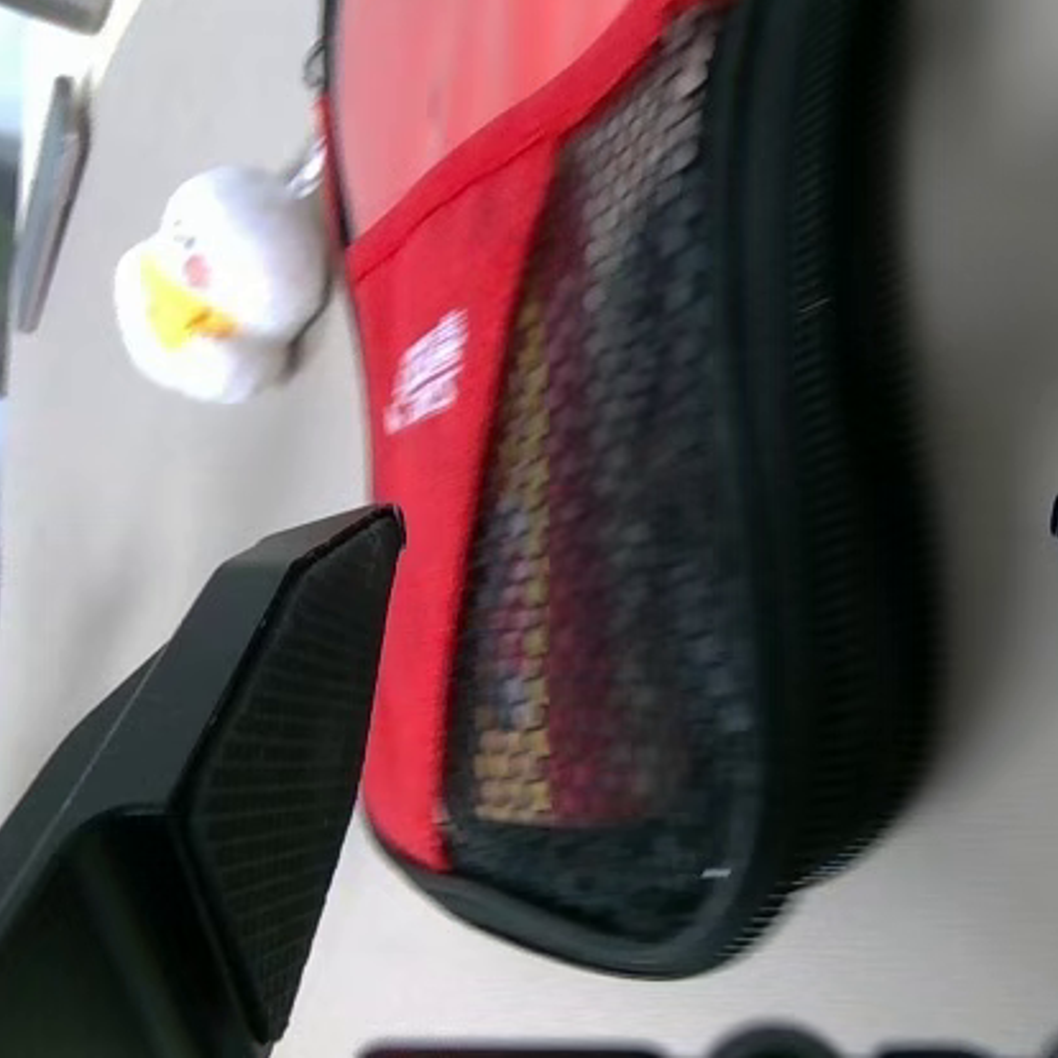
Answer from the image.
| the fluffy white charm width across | 4.5 centimeters |
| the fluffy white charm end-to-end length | 6.8 centimeters |
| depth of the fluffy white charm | 25.7 centimeters |
